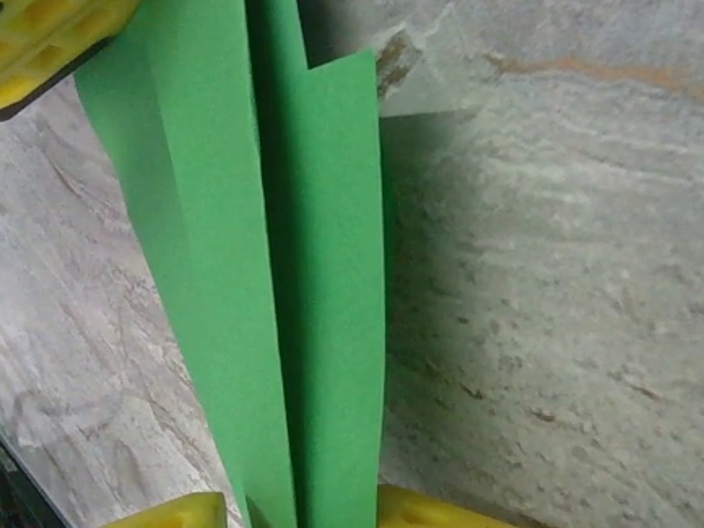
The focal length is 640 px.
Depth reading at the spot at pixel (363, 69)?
Relative to the camera, the spot at pixel (363, 69) sits at a depth of 7.9cm.

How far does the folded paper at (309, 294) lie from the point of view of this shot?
The folded paper at (309, 294) lies at roughly 8.8cm from the camera.

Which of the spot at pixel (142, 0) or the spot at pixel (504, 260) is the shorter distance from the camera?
Between the spot at pixel (504, 260) and the spot at pixel (142, 0), the nearer to the camera turns out to be the spot at pixel (504, 260).

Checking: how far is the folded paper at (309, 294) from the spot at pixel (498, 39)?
The folded paper at (309, 294) and the spot at pixel (498, 39) sit about 4.0cm from each other.

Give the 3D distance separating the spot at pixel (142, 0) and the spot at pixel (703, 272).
The distance of the spot at pixel (142, 0) from the spot at pixel (703, 272) is about 9.5cm.

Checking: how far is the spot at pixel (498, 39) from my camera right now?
The distance between the camera and the spot at pixel (498, 39) comes out to 7.5cm.

